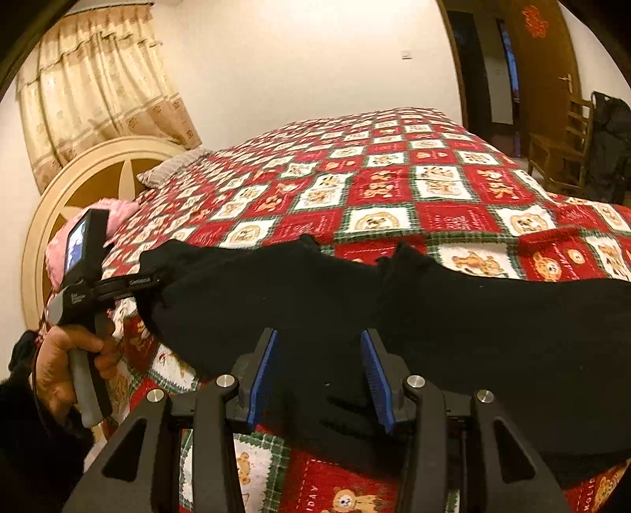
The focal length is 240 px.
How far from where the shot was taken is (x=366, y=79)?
62.33 inches

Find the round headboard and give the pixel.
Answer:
(79, 190)

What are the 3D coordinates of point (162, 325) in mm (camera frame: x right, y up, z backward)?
(-175, -61, -228)

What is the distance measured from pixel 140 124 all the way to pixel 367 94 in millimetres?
1930

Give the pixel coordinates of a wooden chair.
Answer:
(560, 150)

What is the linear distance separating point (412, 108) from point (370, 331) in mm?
1269

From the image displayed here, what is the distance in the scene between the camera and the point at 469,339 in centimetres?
12.6

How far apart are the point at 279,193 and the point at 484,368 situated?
16.72 inches

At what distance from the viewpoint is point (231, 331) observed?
0.198 metres

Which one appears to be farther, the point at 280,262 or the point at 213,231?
the point at 213,231

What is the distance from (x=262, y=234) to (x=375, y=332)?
0.264 m

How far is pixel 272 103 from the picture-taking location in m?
1.778

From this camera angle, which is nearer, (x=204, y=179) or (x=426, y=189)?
(x=426, y=189)

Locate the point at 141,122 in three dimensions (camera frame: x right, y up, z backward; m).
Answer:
(-1.408, 1.189, -1.276)

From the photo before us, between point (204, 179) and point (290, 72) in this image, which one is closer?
point (204, 179)

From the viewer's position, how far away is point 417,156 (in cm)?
41.3

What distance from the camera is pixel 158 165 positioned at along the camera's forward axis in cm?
147.5

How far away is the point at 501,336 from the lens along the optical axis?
0.386ft

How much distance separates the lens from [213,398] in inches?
2.55
